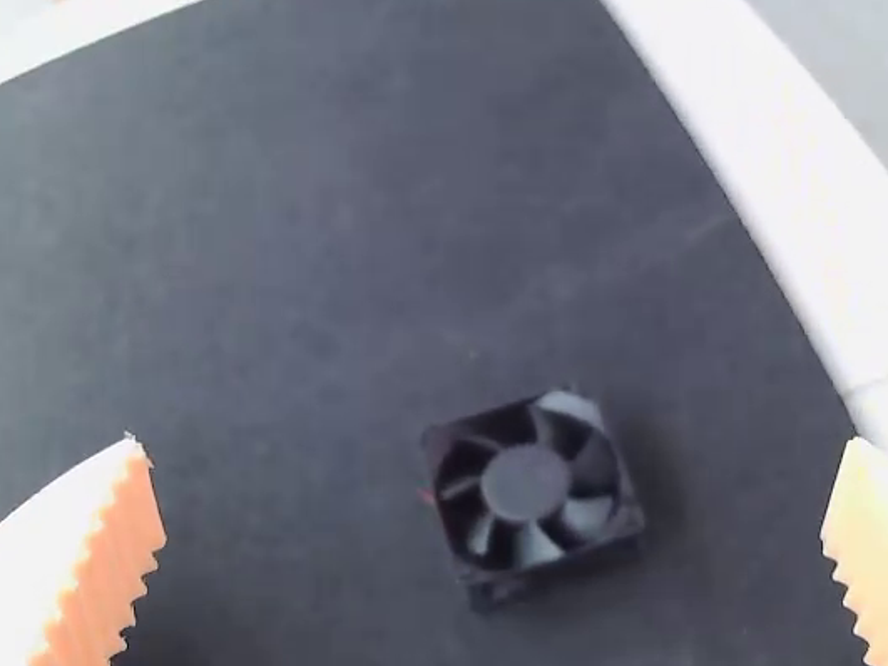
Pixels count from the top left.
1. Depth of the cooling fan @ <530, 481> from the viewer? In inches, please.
17.4
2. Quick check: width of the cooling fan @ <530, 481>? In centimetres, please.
9.2
